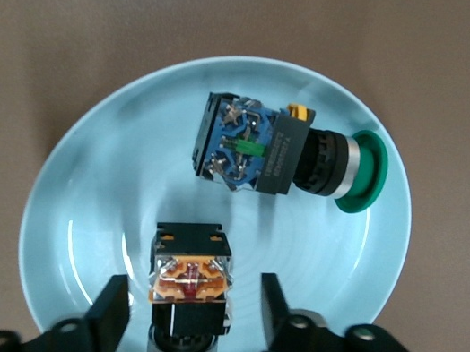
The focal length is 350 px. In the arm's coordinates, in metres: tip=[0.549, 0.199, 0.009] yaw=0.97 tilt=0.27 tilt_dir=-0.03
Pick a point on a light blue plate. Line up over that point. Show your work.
Light blue plate: pixel (99, 192)
Spot straight below the gripper: (195, 290)
Offset right in the picture ≈ -0.042 m
Offset up in the picture ≈ 0.047 m
Picture right, in the arm's axes = (cos(yaw), sin(yaw)) = (cos(0.97), sin(0.97)) = (0.565, 0.825)
Picture up, in the arm's axes = (-sin(yaw), cos(yaw)) = (-0.825, 0.565)
Move = offset right × picture right + offset up × picture up = -0.042 × (0.565, 0.825) + 0.047 × (-0.825, 0.565) = (-0.063, -0.008) m
Goal = tip + move = (0.549, 0.199) + (-0.063, -0.008) = (0.486, 0.191) m
Distance to move = √((-0.063)² + (-0.008)²) = 0.064 m
Lined up before moving (within 0.02 m)? 0.064 ≥ 0.02, so no
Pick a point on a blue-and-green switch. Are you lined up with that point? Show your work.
Blue-and-green switch: pixel (272, 151)
Spot straight below the gripper: (195, 290)
Offset right in the picture ≈ 0.031 m
Offset up in the picture ≈ 0.070 m
Picture right, in the arm's axes = (cos(yaw), sin(yaw)) = (cos(0.97), sin(0.97)) = (0.565, 0.825)
Picture up, in the arm's axes = (-sin(yaw), cos(yaw)) = (-0.825, 0.565)
Move = offset right × picture right + offset up × picture up = 0.031 × (0.565, 0.825) + 0.070 × (-0.825, 0.565) = (-0.040, 0.065) m
Goal = tip + move = (0.549, 0.199) + (-0.040, 0.065) = (0.509, 0.264) m
Distance to move = √((-0.040)² + 0.065²) = 0.076 m
Lined up (within 0.02 m)? 0.076 ≥ 0.02, so no
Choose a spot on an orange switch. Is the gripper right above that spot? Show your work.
Orange switch: pixel (189, 284)
Spot straight below the gripper: (195, 290)
Offset right in the picture ≈ -0.003 m
Offset up in the picture ≈ 0.011 m
Picture right, in the arm's axes = (cos(yaw), sin(yaw)) = (cos(0.97), sin(0.97)) = (0.565, 0.825)
Picture up, in the arm's axes = (-sin(yaw), cos(yaw)) = (-0.825, 0.565)
Move = offset right × picture right + offset up × picture up = -0.003 × (0.565, 0.825) + 0.011 × (-0.825, 0.565) = (-0.011, 0.004) m
Goal = tip + move = (0.549, 0.199) + (-0.011, 0.004) = (0.538, 0.203) m
Distance to move = √((-0.011)² + 0.004²) = 0.012 m
Lined up (within 0.02 m)? 0.012 < 0.02, so yes
